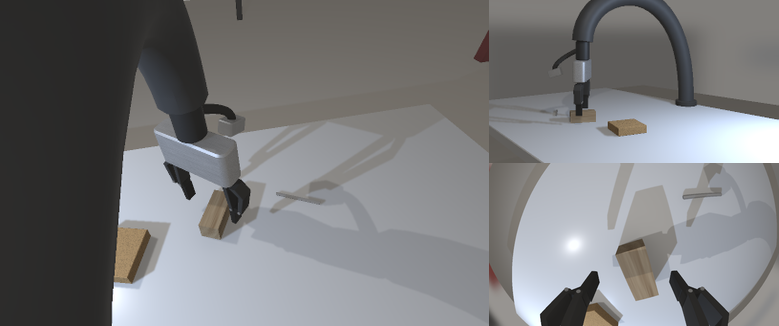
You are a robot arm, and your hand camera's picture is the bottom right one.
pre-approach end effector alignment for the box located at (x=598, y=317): 73 mm left, 113 mm down
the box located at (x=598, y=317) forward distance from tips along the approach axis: 6 mm
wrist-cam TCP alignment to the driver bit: 101 mm right, 111 mm up
